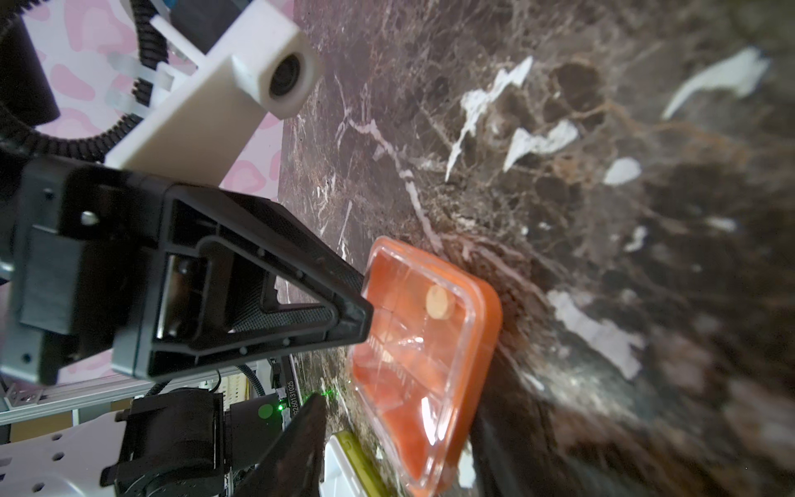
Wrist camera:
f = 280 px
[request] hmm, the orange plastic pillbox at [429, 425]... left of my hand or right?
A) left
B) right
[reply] B)
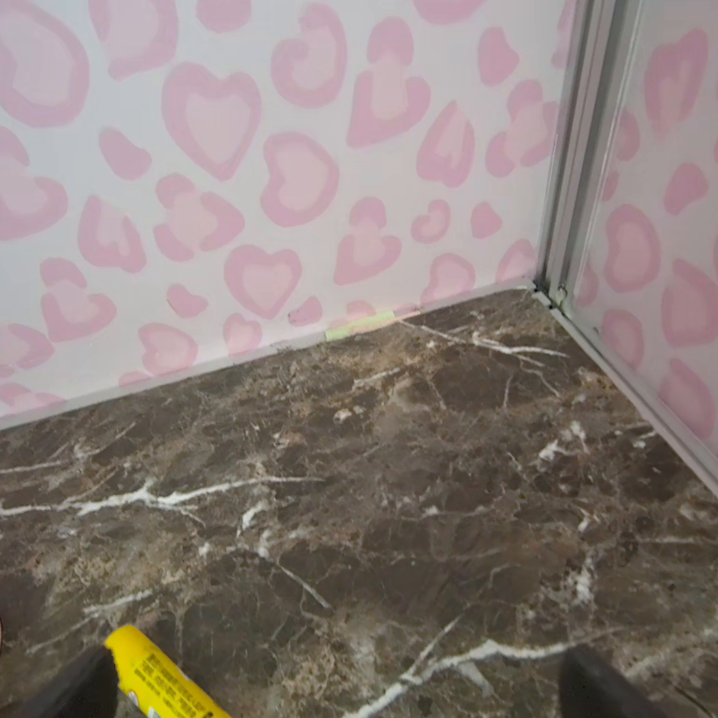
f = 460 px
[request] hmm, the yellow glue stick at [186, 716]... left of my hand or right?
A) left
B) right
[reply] A)
